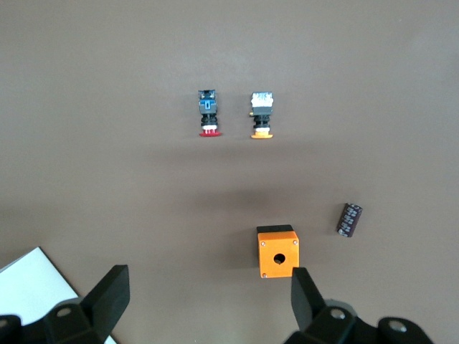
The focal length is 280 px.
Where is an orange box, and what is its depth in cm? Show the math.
Position in the image: (277, 240)
Opposite edges: (277, 226), (280, 276)
Size in the image = √((280 − 277)² + (276 − 226)²) = 50 px
Real size ≈ 9.5 cm
Depth = focal length × real size ÷ size in the image = 280 × 9.5 ÷ 50 = 53.2 cm
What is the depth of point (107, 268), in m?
0.585
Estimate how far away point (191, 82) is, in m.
0.497
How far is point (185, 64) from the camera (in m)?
0.490
